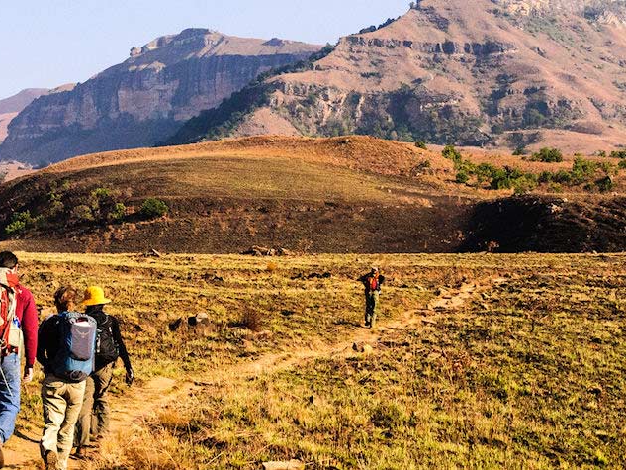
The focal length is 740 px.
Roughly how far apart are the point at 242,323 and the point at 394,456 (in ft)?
39.4

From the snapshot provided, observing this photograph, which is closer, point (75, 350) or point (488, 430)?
point (75, 350)

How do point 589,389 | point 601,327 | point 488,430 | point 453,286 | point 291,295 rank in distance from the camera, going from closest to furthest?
1. point 488,430
2. point 589,389
3. point 601,327
4. point 291,295
5. point 453,286

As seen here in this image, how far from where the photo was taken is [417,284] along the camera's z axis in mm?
34138

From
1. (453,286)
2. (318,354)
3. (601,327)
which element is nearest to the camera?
(318,354)

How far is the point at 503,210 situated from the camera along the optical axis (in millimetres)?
62736

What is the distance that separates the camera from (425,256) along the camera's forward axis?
1963 inches

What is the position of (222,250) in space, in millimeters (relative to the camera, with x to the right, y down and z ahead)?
(-6910, 1199, 55828)

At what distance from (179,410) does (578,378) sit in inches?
358

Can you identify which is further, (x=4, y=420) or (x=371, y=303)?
(x=371, y=303)

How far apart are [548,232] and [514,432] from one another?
47053 millimetres

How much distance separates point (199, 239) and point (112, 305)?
35100mm

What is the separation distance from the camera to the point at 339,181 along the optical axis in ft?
250

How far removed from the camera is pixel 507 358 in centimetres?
1837

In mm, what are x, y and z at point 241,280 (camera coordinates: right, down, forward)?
(-3186, 2027, 32910)

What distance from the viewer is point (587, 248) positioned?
53.8 m

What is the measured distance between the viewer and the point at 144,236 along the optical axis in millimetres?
59312

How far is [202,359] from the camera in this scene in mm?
16981

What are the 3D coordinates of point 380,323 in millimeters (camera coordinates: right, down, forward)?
(2174, 2883, 24598)

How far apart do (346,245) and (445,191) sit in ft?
67.4

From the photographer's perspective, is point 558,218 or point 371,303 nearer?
point 371,303

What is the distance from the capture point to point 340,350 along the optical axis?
64.6 feet

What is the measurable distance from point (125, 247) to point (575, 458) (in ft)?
163
